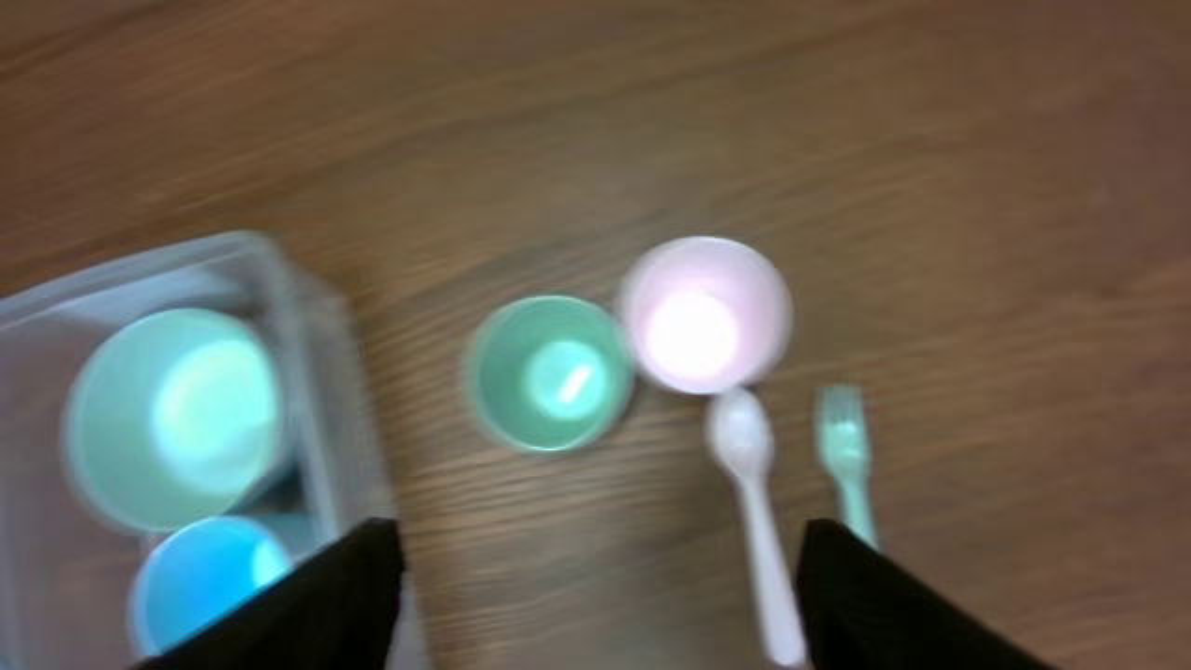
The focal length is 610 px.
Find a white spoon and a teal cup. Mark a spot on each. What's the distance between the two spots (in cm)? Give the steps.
White spoon: at (737, 425), depth: about 35.2 cm
Teal cup: at (548, 371), depth: about 37.4 cm
Gap in the image plane: about 11.6 cm
Depth gap = 37.4 - 35.2 = 2.2 cm
Straight-line distance = sqrt(gap in the image plane^2 + depth gap^2) = sqrt(11.6^2 + 2.2^2) = 11.8 cm
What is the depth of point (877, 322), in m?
0.362
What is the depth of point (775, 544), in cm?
34.5
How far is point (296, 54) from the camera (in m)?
0.421
